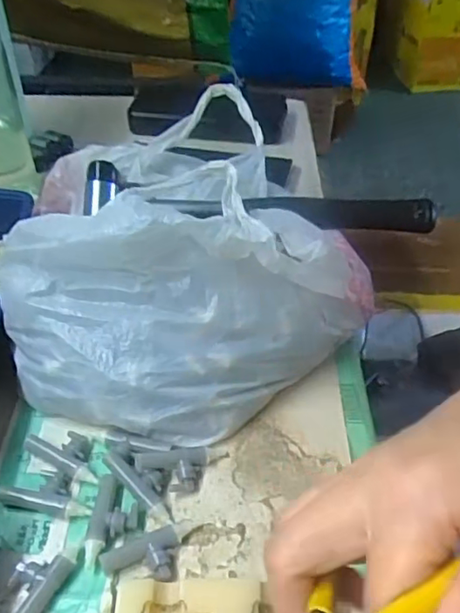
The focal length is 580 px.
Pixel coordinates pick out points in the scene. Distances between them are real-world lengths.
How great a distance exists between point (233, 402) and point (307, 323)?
0.062m

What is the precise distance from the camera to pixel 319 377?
1.171 feet

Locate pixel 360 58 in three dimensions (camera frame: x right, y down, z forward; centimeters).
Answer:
(45.7, -87.1, 208.4)

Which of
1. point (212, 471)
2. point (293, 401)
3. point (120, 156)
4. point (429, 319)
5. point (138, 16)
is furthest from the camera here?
point (429, 319)

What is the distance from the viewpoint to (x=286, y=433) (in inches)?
12.97

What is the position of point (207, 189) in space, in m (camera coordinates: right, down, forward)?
(-0.016, -0.080, 0.404)

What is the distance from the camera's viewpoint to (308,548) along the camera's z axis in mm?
176

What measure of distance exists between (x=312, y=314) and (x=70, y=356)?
5.41 inches

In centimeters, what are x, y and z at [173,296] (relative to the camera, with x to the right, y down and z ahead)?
(-3.1, -0.5, 31.4)

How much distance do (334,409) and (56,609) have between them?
0.600 ft

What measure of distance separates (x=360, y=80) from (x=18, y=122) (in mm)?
1765

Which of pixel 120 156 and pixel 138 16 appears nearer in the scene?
pixel 120 156

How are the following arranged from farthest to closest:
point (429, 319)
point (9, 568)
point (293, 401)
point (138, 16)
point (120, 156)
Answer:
point (429, 319)
point (138, 16)
point (120, 156)
point (293, 401)
point (9, 568)

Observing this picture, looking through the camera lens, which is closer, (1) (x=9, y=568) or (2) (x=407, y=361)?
(1) (x=9, y=568)

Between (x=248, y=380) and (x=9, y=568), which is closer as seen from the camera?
(x=9, y=568)

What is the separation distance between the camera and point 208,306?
1.027ft

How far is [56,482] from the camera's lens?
0.961ft

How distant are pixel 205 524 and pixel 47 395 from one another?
0.370 ft

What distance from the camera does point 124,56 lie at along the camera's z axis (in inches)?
31.55

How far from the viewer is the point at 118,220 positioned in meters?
0.291

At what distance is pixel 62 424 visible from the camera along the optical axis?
0.327 metres

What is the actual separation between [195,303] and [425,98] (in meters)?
2.334

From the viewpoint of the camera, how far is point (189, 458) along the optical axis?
12.01 inches
